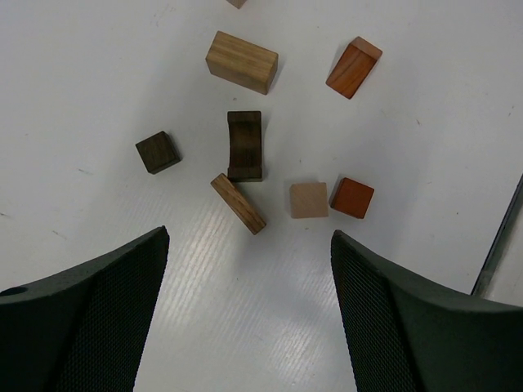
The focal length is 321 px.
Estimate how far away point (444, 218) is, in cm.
30.1
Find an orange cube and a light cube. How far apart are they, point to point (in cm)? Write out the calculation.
Orange cube: at (352, 198), depth: about 29.0 cm
Light cube: at (308, 200), depth: about 27.6 cm
Gap across the image: about 4.2 cm
Depth gap = 29.0 - 27.6 = 1.4 cm
Straight-line distance = sqrt(gap across the image^2 + depth gap^2) = sqrt(4.2^2 + 1.4^2) = 4.4 cm
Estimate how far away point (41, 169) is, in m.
0.307
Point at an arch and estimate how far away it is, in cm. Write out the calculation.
Position in the image: (244, 146)
Opposite edges: (244, 111), (244, 181)
Span in the image = 181 - 111 = 70 px
Actual span: about 6.2 cm
Distance from the camera = focal length * actual span / span in the image = 321 * 6.2 / 70 = 28.4 cm
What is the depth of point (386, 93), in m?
0.310
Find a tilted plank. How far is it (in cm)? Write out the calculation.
Position in the image: (237, 203)
Opposite edges: (215, 177), (261, 229)
Span in the image = sqrt((261 - 215)^2 + (229 - 177)^2) = 69 px
Actual span: about 5.9 cm
Distance from the camera = focal length * actual span / span in the image = 321 * 5.9 / 69 = 27.4 cm
